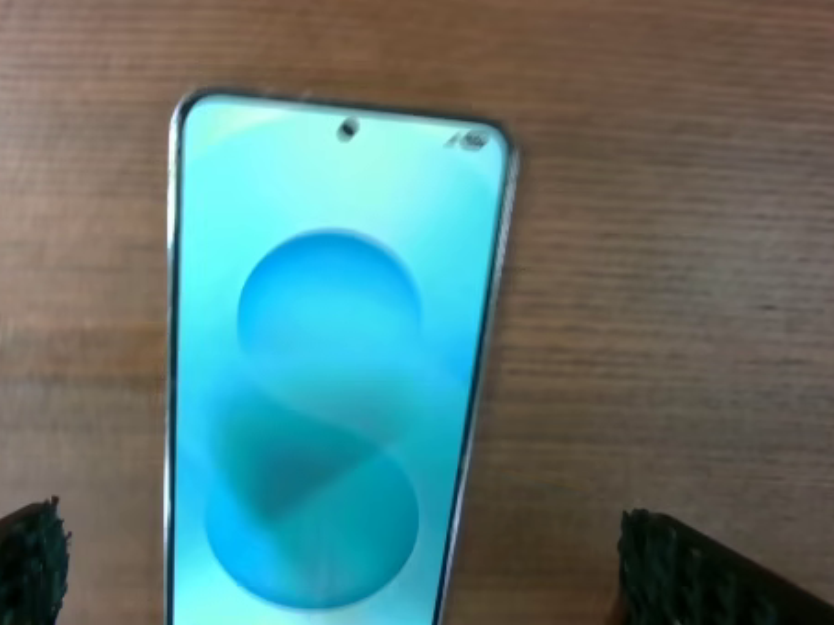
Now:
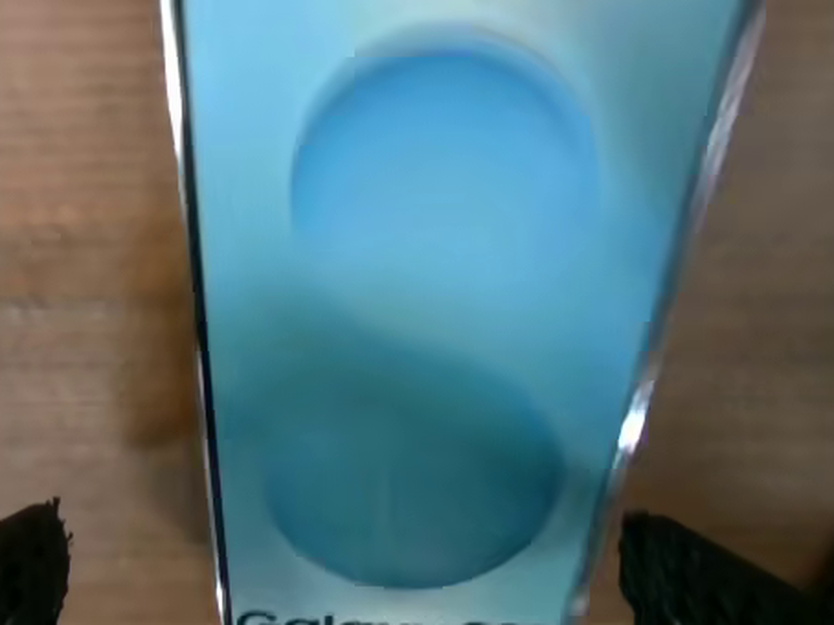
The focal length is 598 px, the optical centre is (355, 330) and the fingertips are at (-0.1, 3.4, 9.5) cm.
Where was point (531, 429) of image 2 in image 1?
[398, 485]
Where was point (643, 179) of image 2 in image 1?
[453, 322]
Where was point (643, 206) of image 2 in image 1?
[454, 338]
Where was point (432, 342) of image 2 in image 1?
[328, 419]
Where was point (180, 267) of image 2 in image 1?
[162, 362]
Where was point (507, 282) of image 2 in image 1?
[375, 381]
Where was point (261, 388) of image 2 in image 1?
[210, 447]
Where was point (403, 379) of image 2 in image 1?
[309, 444]
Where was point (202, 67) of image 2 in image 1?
[190, 237]
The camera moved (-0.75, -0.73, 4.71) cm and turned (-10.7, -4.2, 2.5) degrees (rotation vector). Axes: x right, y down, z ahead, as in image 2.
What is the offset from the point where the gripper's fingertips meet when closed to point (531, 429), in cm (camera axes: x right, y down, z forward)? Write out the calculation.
Same point in image 1: (398, 485)
Lens distortion: small
Corrected for the turn = (398, 485) rotated by (10.7, 4.2, -2.5) degrees = (445, 368)
Disparity in x = 445 - 531 = -86 px
Pixels from centre = 445 - 355 = 90 px
Depth = (focal length * move right - pixels from centre * move ahead) / disparity = (598 * (-0.75) - 90 * 4.71) / (-86) = (-448.5 - 423.9) / (-86) = -872.4 / (-86) = 10.1 cm
Right of the camera = (x - centre x) * depth / focal length = (531 - 355) * 10.1 / 598 = 3.0 cm
Down from the camera = (y - centre y) * depth / focal length = (429 - 330) * 10.1 / 598 = 1.7 cm
Offset = (right, down, depth) - fingertips = (3.0, 1.7, 10.1) - (-0.1, 3.4, 9.5) = (3.1, -1.7, 0.6) cm
Between the fingers? maybe
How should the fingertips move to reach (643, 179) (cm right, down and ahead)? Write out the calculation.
Same point in image 1: (453, 322)
Lens distortion: small
Corrected for the turn = (453, 322) rotated by (10.7, 4.2, -2.5) degrees = (498, 202)
Disparity in x = 498 - 643 = -145 px
Pixels from centre = 498 - 355 = 143 px
Depth = (focal length * move right - pixels from centre * move ahead) / disparity = (598 * (-0.75) - 143 * 4.71) / (-145) = (-448.5 - 673.53) / (-145) = -1122.03 / (-145) = 7.7 cm
Right of the camera = (x - centre x) * depth / focal length = (643 - 355) * 7.7 / 598 = 3.7 cm
Down from the camera = (y - centre y) * depth / focal length = (179 - 330) * 7.7 / 598 = -1.9 cm
Offset = (right, down, depth) - fingertips = (3.7, -1.9, 7.7) - (-0.1, 3.4, 9.5) = (3.8, -5.3, -1.8) cm
Between the fingers? no
